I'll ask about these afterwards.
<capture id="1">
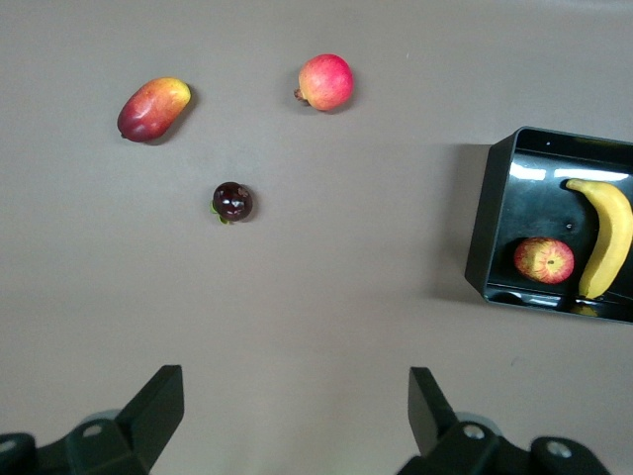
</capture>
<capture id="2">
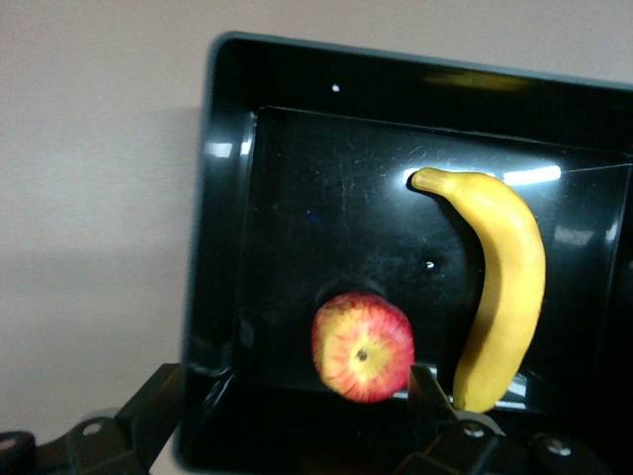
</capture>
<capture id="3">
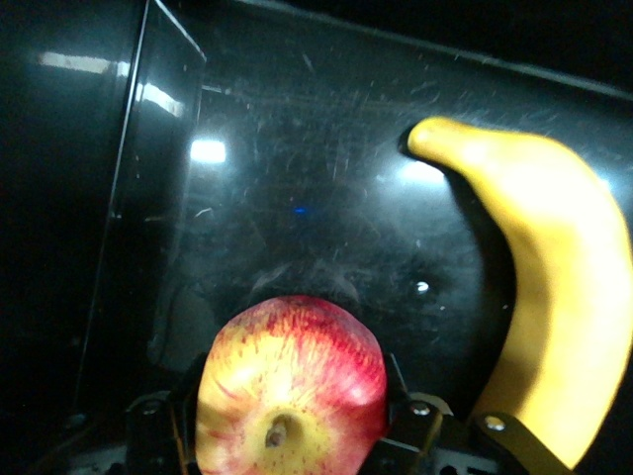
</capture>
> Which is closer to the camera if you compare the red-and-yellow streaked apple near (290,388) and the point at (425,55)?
the red-and-yellow streaked apple near (290,388)
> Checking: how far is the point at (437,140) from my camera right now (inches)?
6.2 in
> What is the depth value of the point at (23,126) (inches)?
4.9 in
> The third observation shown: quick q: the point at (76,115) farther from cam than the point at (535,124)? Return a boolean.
false
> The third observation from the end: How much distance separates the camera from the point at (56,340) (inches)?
25.9 in
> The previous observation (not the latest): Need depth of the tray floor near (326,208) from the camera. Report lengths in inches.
11.9 in
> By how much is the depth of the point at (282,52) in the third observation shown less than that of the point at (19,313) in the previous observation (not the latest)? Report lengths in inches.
5.3 in
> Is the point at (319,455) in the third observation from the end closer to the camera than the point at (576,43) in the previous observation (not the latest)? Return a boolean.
false
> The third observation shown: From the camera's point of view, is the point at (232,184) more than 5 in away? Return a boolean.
true
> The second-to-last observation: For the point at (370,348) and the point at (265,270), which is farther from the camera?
the point at (265,270)
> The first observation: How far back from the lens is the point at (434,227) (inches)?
24.5 in
